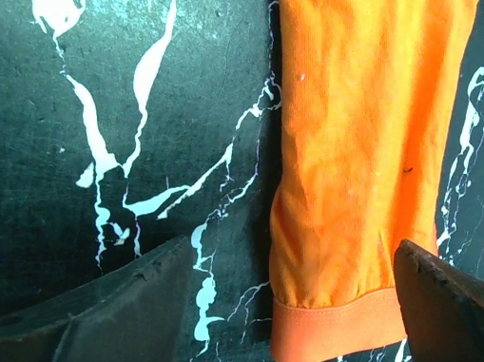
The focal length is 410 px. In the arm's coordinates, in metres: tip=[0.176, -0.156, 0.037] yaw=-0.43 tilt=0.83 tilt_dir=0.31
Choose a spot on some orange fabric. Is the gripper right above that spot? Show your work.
Orange fabric: pixel (377, 21)
Where the gripper would land: (252, 225)
Error right in the picture ≈ 0.042 m
Error up in the picture ≈ 0.076 m
Picture right, in the arm's axes = (cos(yaw), sin(yaw)) = (cos(-0.43), sin(-0.43)) = (0.909, -0.417)
Picture up, in the arm's axes = (-sin(yaw), cos(yaw)) = (0.417, 0.909)
Move = error right × picture right + error up × picture up = 0.042 × (0.909, -0.417) + 0.076 × (0.417, 0.909) = (0.070, 0.052) m
Goal = tip + move = (0.176, -0.156) + (0.070, 0.052) = (0.246, -0.104) m
Distance to move = √(0.070² + 0.052²) = 0.087 m
Lined up (within 0.02 m)? 0.087 ≥ 0.02, so no
